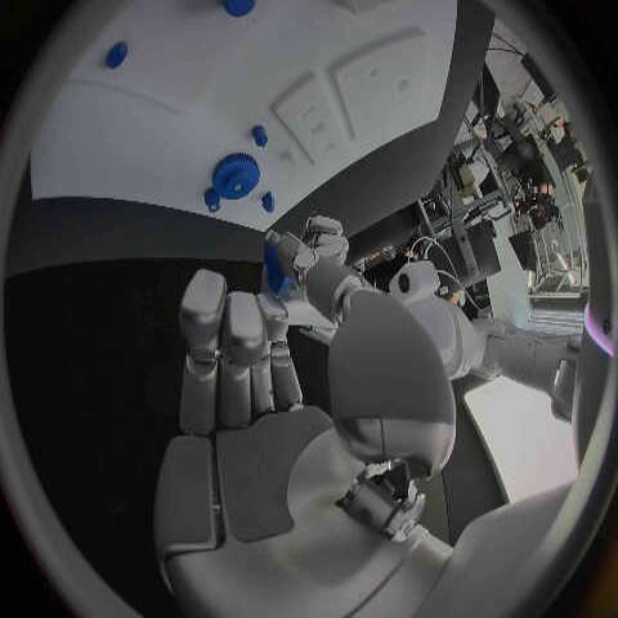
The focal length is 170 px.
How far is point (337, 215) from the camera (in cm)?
45.6
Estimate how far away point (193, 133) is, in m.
0.11
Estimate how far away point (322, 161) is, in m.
0.23
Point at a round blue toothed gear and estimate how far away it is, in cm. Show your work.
Position in the image: (234, 177)
Edges: (236, 153), (236, 198)
Span in pixels = 198 - 153 = 45 px
Actual span ~ 4.8 cm
Depth = focal length * actual span / span in pixels = 170 * 4.8 / 45 = 18.1 cm
